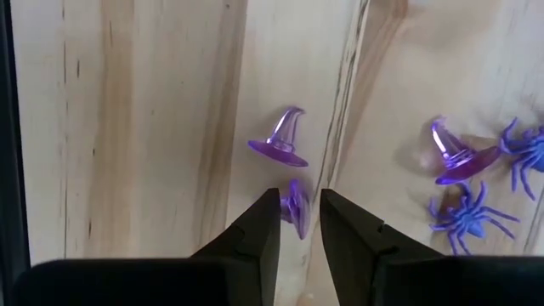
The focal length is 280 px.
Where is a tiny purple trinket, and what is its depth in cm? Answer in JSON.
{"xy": [295, 202], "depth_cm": 11.4}
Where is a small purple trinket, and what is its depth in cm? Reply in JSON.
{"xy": [276, 147], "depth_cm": 11.1}
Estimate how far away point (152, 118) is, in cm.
11.2
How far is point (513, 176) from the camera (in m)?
0.106
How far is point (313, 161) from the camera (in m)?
0.111
